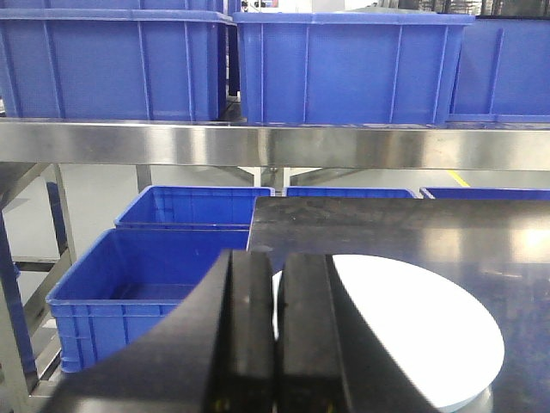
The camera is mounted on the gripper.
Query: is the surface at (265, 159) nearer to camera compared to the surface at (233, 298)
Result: No
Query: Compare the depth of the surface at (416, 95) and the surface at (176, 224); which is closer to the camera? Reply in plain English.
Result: Going with the surface at (416, 95).
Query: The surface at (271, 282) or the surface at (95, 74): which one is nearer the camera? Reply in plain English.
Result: The nearer one is the surface at (271, 282).
